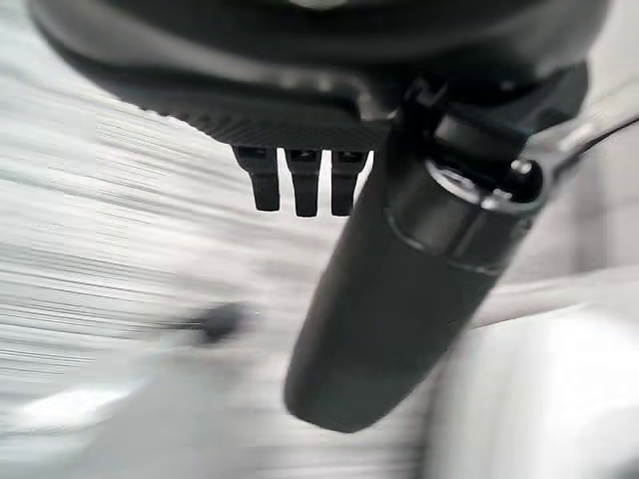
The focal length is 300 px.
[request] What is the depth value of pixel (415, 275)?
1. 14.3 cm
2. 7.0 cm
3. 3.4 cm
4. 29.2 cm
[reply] 2
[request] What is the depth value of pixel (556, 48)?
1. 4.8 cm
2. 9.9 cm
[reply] 1
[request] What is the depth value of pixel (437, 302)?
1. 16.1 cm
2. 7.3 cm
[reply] 2
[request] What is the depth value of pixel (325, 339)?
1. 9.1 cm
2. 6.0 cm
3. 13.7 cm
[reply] 1
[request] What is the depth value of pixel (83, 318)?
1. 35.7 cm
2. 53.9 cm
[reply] 2
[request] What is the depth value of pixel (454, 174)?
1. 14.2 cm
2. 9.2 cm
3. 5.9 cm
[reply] 3
